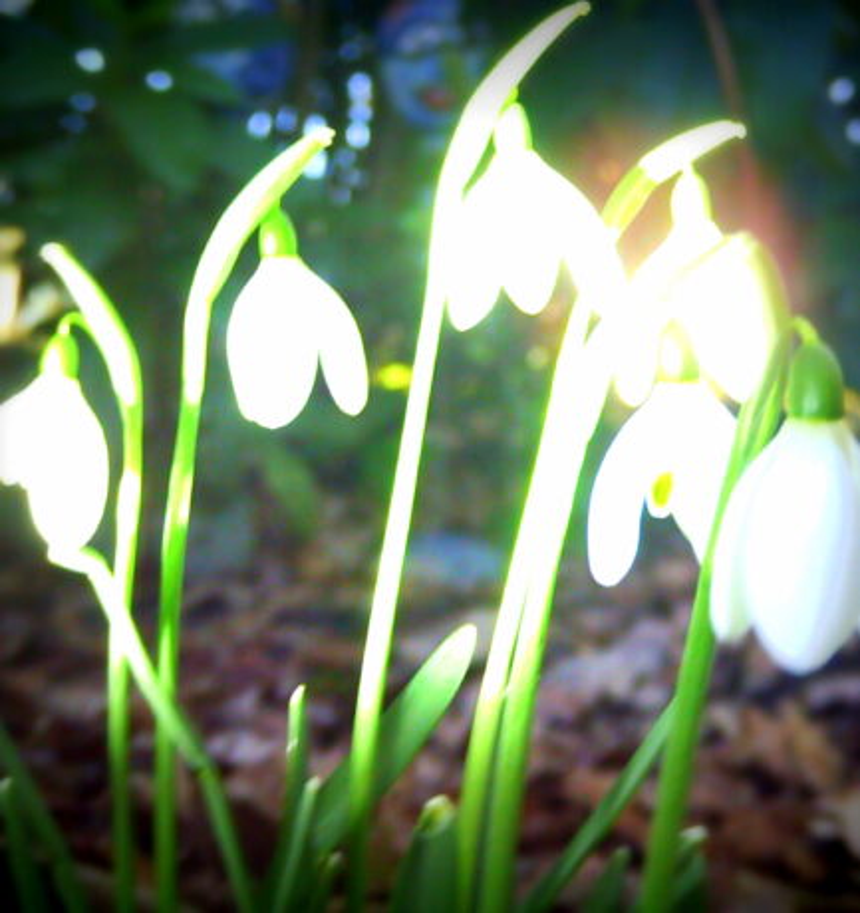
- Tell me: the green flower stem at x=185, y=463 or the green sheath at flower base at x=815, y=384, which is nearer the camera?
- Pretty sure it's the green sheath at flower base.
- depth of the spot at pixel x=809, y=471
- Its depth is about 17.1 cm.
- What distance is the white bell-shaped bloom at x=702, y=300 from the camera at?
- That's 19.1 cm.
- If I'm looking through this camera, how far away is the green leaf at x=400, y=733?
- Close to 21.9 cm.
- From the camera, how far is the spot at pixel x=14, y=419?
- 20.1 cm from the camera.
- camera to the spot at pixel x=292, y=346 longer than camera to the spot at pixel x=783, y=560?
- yes
